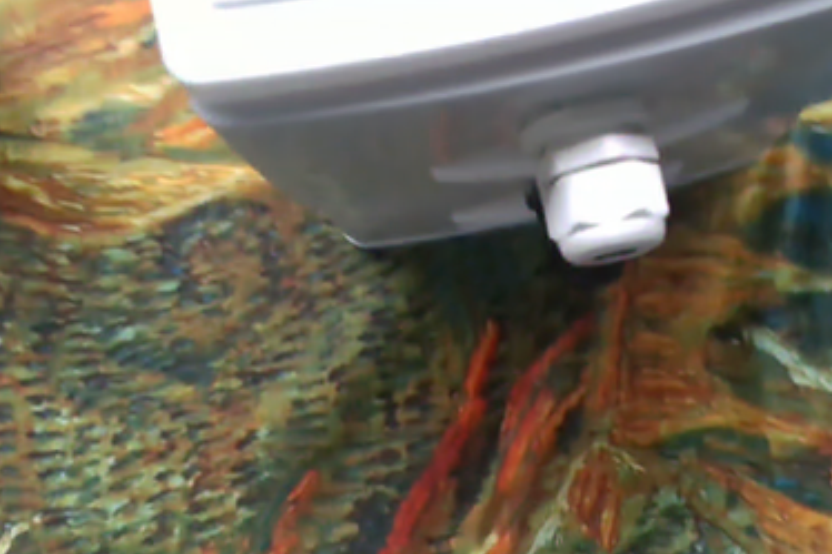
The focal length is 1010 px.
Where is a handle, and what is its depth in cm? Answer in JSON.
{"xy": [601, 205], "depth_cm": 22.5}
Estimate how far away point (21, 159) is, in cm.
40.9
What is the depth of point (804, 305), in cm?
39.5
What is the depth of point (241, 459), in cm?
39.1
